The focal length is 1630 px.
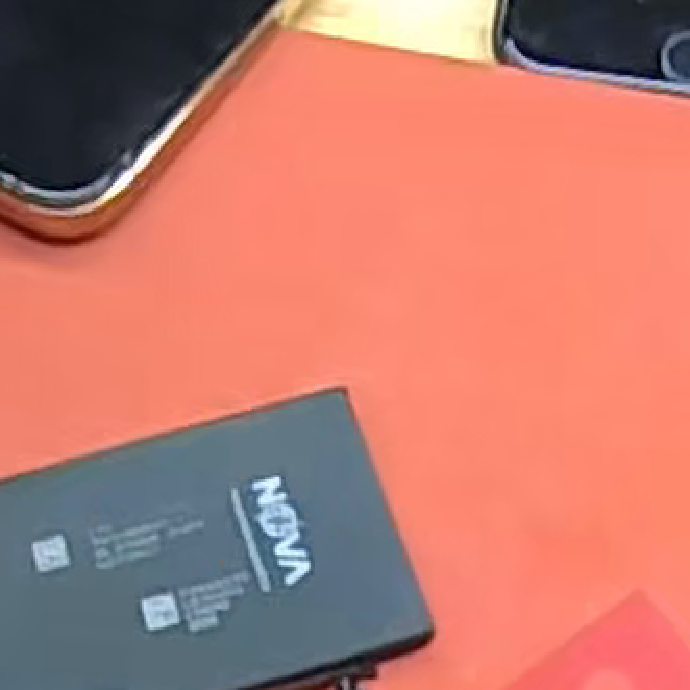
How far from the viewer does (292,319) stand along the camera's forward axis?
287 mm

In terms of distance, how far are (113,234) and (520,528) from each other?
0.297 feet

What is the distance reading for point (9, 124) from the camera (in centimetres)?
29.1

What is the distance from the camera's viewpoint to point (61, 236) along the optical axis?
0.964ft

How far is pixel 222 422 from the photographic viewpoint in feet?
0.90

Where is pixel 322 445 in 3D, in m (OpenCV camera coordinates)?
(-0.004, 0.017, 0.275)

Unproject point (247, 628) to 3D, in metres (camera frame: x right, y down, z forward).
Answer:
(-0.016, 0.045, 0.259)

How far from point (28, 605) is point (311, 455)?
5.3cm

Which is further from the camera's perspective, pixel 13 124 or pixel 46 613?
pixel 13 124

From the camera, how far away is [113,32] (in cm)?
30.6

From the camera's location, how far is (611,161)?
1.014 ft

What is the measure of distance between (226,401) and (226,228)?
3.7cm

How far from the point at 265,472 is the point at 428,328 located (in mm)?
40

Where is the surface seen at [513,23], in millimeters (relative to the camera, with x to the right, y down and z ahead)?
(33, -63, 322)

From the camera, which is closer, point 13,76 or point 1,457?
point 1,457

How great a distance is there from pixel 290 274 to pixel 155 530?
5.5 centimetres

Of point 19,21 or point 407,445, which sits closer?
point 407,445

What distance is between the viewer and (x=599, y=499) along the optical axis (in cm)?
27.5

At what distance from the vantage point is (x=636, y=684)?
0.26 m

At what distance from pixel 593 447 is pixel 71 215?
10.1 cm

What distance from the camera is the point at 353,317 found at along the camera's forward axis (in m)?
0.29
